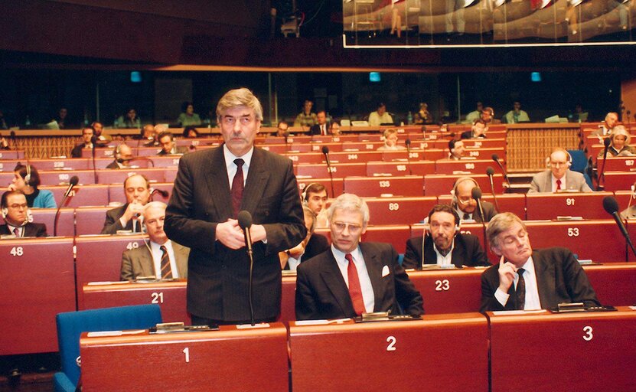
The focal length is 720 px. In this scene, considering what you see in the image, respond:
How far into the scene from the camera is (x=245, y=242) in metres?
2.15

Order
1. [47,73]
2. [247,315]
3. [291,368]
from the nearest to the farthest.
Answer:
[291,368] < [247,315] < [47,73]

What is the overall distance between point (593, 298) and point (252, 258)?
61.0 inches

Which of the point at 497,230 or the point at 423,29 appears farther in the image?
the point at 423,29

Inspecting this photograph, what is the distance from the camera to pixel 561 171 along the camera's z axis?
6215mm

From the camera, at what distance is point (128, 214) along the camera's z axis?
484 cm

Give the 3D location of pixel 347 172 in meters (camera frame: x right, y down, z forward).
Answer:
(0.32, -0.25, 7.77)

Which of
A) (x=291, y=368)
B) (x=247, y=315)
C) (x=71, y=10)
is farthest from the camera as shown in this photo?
(x=71, y=10)

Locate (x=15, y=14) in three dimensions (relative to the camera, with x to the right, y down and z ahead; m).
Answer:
(-4.49, -2.70, 10.70)

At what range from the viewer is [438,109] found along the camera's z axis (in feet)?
53.3

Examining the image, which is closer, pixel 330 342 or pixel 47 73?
pixel 330 342

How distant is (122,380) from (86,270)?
2295 millimetres

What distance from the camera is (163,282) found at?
3.17 m

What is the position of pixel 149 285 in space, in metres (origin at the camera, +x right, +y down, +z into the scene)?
(-0.72, 0.39, 3.09)

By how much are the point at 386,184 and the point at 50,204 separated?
287cm

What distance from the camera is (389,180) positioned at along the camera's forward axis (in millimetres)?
6520

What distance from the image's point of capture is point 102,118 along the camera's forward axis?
14.4 m

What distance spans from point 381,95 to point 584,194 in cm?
1100

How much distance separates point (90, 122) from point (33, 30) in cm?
343

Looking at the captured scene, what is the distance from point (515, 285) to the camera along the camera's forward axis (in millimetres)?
2986

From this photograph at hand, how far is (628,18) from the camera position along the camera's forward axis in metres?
12.3

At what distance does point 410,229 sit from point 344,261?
5.51ft

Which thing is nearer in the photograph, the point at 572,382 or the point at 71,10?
the point at 572,382
